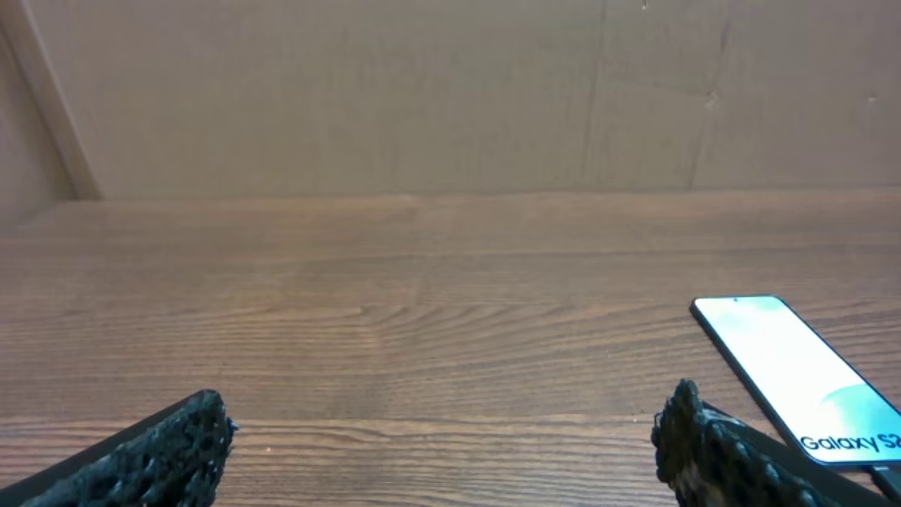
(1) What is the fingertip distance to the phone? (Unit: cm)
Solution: roughly 30.8 cm
